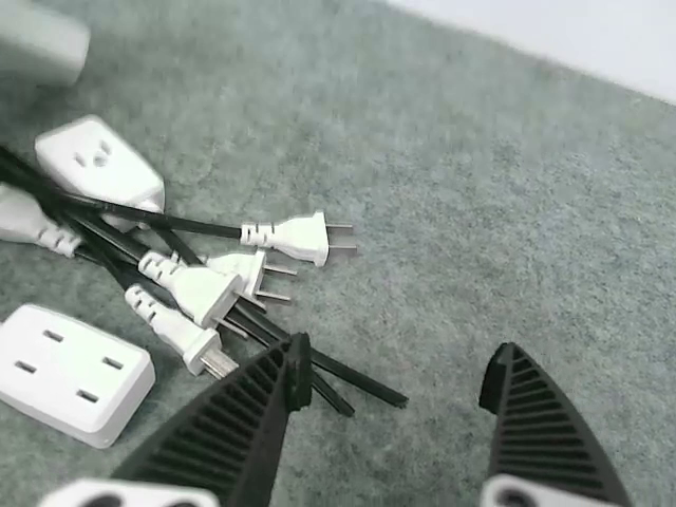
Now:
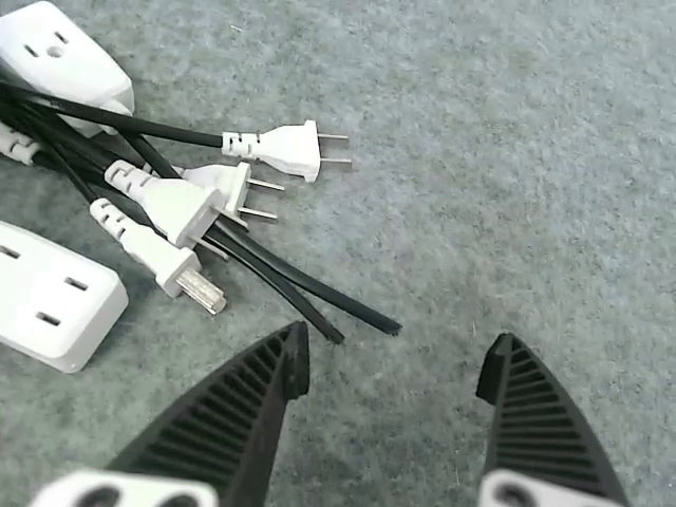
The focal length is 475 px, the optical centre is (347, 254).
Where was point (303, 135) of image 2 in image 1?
[313, 224]
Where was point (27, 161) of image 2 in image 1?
[70, 254]
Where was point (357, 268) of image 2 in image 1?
[364, 345]
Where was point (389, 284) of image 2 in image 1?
[394, 359]
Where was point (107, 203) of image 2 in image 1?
[140, 290]
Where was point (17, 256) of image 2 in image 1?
[60, 339]
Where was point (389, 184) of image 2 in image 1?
[391, 266]
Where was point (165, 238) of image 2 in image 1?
[191, 320]
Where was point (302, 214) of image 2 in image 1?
[313, 296]
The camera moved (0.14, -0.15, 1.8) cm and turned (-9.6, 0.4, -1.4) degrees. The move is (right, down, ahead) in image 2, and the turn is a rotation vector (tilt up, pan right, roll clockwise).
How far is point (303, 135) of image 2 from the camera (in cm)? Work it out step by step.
Match in image 1: (313, 224)
Lens distortion: small
Without the rotation = (313, 224) rotated by (9.6, -0.4, 1.4) degrees = (311, 142)
Parallax in x = 311 - 303 = 8 px, too small to triangulate
Depth by eye: about 19.5 cm
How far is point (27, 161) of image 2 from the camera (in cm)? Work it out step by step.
Match in image 1: (70, 254)
Lens distortion: small
Without the rotation = (70, 254) rotated by (9.6, -0.4, 1.4) degrees = (62, 166)
Parallax in x = 62 - 27 = 35 px
Pixels from centre = 62 - 347 = -285 px
Depth = (focal length * move right - pixels from centre * move ahead) / parallax = (475 * 0.14 - (-285) * 1.8) / 35 = (66.5 - (-513)) / 35 = 579.5 / 35 = 16.6 cm
